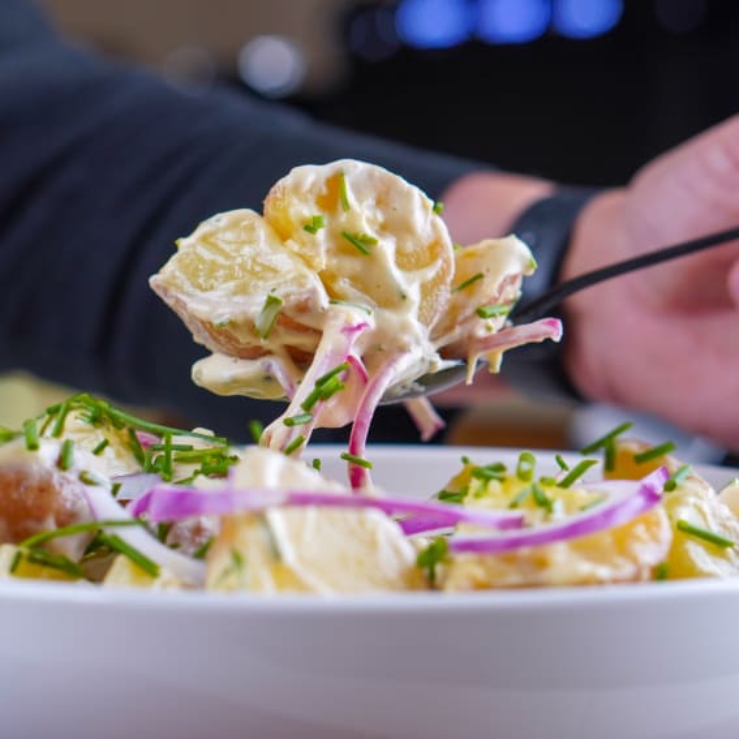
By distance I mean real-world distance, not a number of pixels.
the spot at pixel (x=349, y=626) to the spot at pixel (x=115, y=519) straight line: 8 centimetres.
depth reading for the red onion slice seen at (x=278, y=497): 33 centimetres.
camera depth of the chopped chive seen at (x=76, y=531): 36 centimetres.
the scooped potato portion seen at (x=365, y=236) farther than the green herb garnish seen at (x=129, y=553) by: 7 centimetres.
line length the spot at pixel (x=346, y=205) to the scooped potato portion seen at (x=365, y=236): 1 centimetre.
